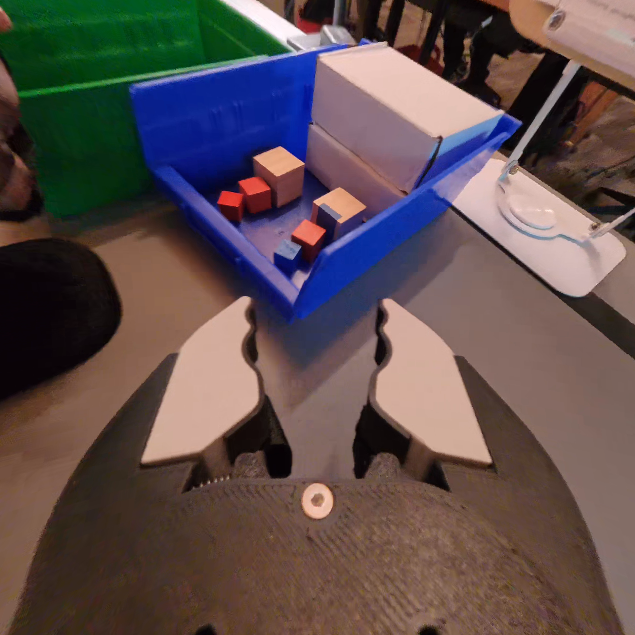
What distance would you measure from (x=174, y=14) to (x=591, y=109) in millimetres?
2567

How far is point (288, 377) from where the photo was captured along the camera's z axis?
0.217 metres

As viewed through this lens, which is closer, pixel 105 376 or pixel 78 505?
pixel 78 505

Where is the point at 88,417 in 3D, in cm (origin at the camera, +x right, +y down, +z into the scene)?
(-15.9, 7.0, 18.5)

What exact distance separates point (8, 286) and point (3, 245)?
0.075m

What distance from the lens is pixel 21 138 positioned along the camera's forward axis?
163 mm

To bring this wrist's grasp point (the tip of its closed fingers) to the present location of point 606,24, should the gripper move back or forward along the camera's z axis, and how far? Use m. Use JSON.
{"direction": "forward", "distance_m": 0.080}

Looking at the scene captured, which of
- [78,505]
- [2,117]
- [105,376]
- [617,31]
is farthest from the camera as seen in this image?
[617,31]

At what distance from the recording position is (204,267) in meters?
0.258

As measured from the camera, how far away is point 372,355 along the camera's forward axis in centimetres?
23.5

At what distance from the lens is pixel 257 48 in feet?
1.001

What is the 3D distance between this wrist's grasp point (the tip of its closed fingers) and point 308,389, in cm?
9.6

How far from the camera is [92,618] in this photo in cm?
3.7

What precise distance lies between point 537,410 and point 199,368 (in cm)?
27.7

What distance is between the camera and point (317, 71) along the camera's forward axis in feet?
0.863

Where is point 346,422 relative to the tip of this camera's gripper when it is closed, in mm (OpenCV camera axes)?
(23, 89, 61)

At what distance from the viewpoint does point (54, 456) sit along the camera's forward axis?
0.565 feet

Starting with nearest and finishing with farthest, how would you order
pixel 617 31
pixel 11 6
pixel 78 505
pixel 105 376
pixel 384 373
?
1. pixel 78 505
2. pixel 384 373
3. pixel 105 376
4. pixel 617 31
5. pixel 11 6

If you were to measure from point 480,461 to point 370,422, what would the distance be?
2.7cm

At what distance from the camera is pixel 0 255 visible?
0.213m

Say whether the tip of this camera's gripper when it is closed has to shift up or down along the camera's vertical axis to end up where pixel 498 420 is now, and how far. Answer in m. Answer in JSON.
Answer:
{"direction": "down", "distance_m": 0.035}

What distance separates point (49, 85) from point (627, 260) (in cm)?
74.9

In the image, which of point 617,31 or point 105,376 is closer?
point 105,376

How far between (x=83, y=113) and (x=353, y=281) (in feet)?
0.847

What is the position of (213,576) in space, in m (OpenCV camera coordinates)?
(-0.016, 0.040, 0.041)

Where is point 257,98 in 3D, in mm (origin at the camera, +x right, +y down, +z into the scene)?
(-60, -222, 270)

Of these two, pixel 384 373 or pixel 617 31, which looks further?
pixel 617 31
